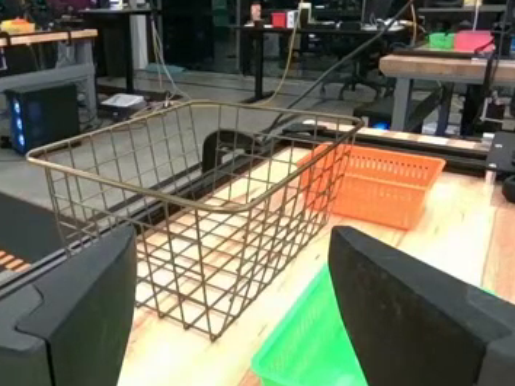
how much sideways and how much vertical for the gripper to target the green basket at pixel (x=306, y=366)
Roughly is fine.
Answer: 6 cm to the right, 18 cm down
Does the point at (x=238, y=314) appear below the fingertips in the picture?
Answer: yes
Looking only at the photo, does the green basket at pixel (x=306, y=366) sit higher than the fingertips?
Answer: no
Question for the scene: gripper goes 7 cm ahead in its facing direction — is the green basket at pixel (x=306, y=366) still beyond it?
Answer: yes
